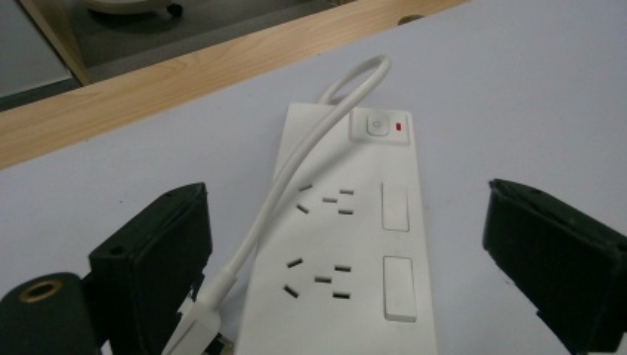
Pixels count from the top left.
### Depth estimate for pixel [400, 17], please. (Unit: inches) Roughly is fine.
15

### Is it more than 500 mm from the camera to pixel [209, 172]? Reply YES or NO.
NO

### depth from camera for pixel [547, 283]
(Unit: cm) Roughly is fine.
7

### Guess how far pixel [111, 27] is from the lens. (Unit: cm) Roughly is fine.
150

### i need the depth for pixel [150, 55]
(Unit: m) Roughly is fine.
1.37

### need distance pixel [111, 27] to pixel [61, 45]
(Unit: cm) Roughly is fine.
47

